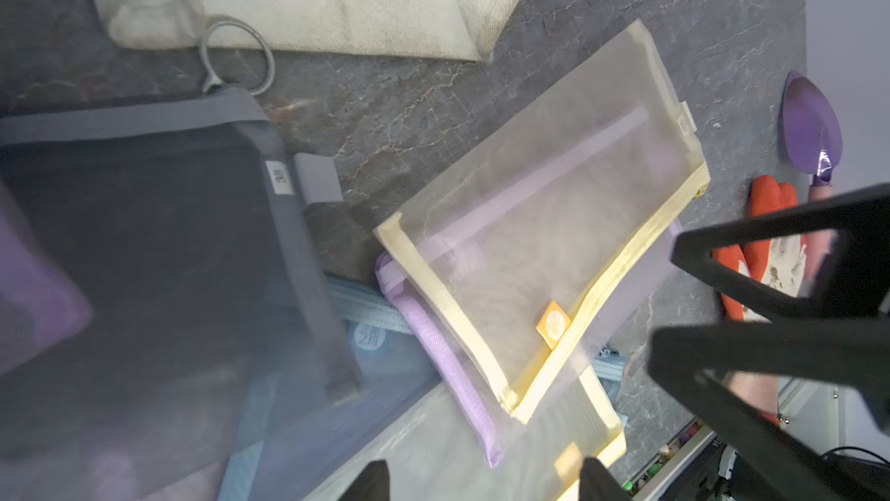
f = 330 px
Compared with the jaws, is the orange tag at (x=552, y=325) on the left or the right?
right

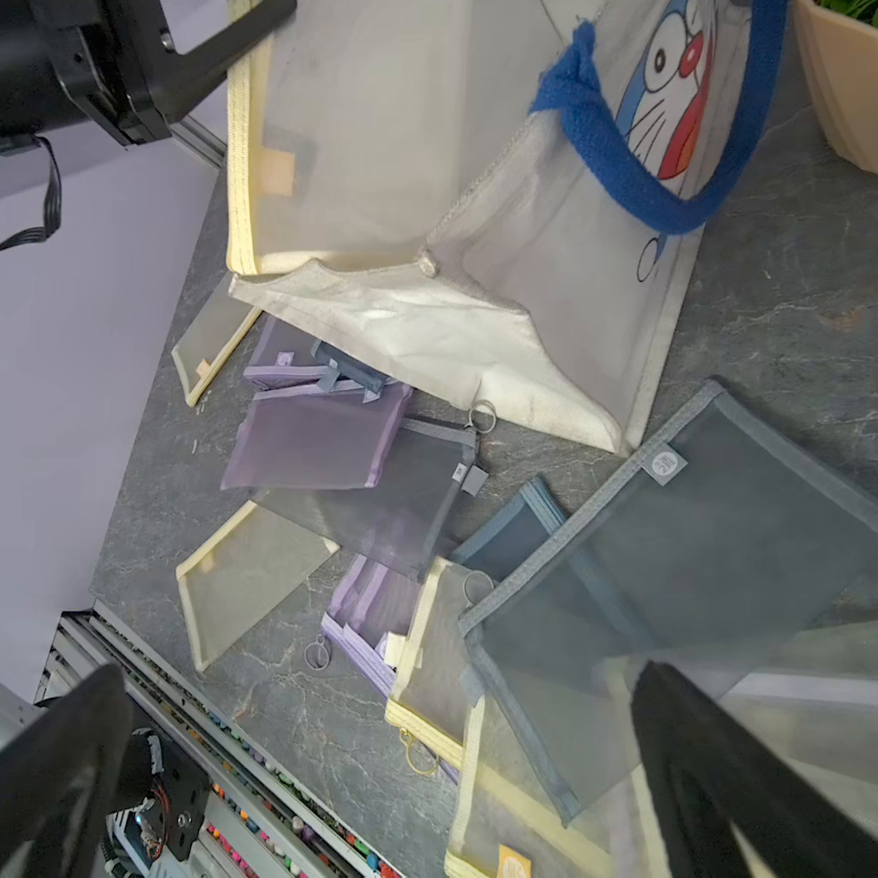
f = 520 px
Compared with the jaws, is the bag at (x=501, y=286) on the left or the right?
right

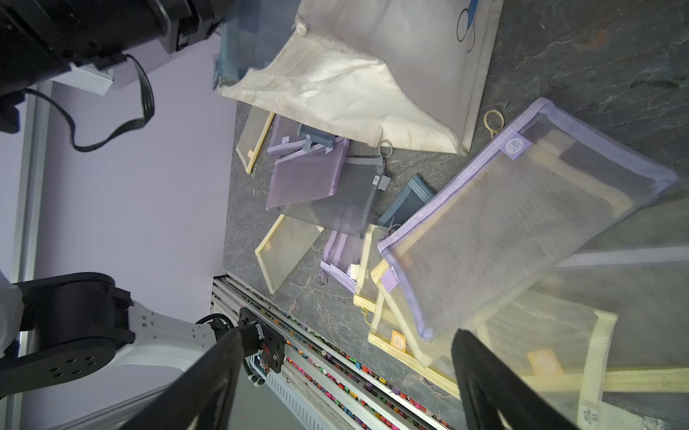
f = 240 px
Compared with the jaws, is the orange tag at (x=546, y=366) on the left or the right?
right

